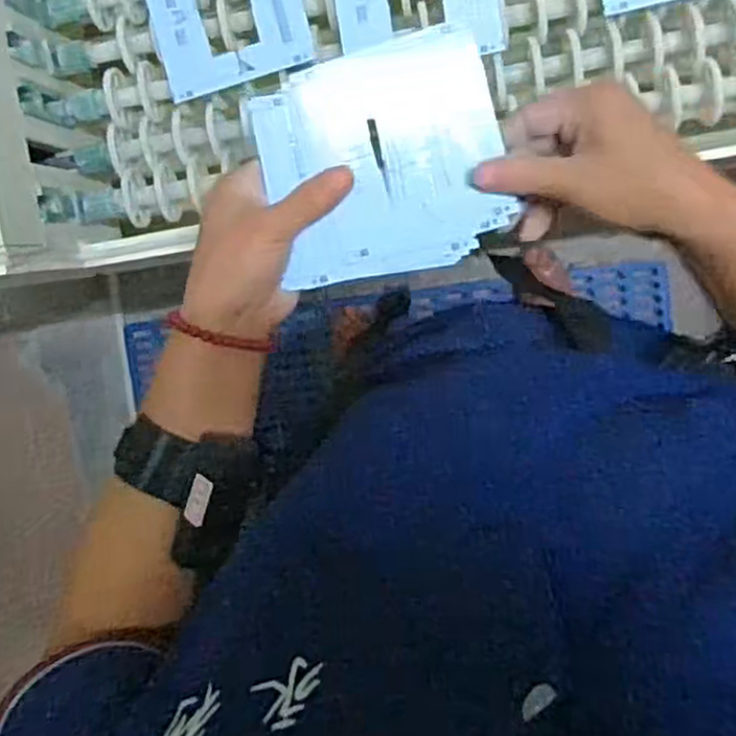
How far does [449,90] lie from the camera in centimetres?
40.7

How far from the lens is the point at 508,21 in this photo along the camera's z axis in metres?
0.483

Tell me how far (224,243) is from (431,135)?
128 millimetres

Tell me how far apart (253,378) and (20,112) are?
0.777 feet

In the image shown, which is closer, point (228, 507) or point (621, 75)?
point (228, 507)

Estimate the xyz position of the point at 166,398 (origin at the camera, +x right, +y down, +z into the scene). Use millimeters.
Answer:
(-111, 17, 416)

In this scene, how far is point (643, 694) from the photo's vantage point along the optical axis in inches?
13.29

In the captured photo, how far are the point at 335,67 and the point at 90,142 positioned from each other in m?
0.233

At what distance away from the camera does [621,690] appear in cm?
34.1

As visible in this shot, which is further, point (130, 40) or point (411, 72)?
point (130, 40)

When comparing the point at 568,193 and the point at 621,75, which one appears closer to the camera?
the point at 568,193

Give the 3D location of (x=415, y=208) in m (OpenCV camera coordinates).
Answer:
(0.026, -0.090, 0.423)

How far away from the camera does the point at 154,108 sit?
51.9cm

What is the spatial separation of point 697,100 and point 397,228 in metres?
0.231

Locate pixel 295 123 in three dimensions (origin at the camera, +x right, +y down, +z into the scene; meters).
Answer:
(-0.041, -0.136, 0.415)

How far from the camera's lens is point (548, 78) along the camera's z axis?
19.43 inches

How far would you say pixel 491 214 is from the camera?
424 millimetres

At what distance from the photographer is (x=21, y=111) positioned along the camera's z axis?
470 mm

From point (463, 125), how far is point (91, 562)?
0.305 metres

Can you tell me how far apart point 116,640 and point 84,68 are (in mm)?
403

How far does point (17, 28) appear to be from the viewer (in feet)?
1.558
